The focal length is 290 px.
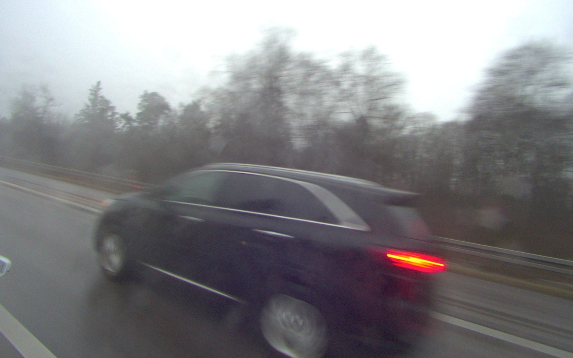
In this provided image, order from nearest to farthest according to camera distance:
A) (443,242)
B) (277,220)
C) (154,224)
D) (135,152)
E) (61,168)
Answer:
(443,242)
(277,220)
(154,224)
(135,152)
(61,168)

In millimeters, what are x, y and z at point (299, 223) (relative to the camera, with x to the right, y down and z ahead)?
(115, 347, 2958)

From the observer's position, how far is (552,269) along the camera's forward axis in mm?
6810

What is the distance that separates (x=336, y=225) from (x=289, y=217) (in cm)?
97

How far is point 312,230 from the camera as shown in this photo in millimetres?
2699

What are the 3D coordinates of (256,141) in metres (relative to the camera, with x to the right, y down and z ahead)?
(-2.60, -3.66, 24.54)

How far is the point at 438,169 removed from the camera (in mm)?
2332

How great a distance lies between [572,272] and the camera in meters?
6.65

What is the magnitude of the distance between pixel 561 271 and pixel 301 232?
7.49 metres

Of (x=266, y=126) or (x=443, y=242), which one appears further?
(x=266, y=126)

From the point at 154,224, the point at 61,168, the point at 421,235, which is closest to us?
the point at 421,235

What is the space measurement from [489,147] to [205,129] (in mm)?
35143

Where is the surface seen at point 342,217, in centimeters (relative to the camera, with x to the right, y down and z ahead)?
(65, 35, 353)

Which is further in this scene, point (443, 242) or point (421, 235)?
point (421, 235)

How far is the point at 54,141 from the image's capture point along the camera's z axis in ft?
99.5

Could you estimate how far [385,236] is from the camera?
2.30 metres

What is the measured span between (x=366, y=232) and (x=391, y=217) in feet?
0.89

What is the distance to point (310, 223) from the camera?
9.46ft

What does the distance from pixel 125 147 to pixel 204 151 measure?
32.9 feet

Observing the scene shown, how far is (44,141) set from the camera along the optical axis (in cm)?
2991

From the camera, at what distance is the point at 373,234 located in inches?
89.6

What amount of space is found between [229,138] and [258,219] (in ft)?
61.7
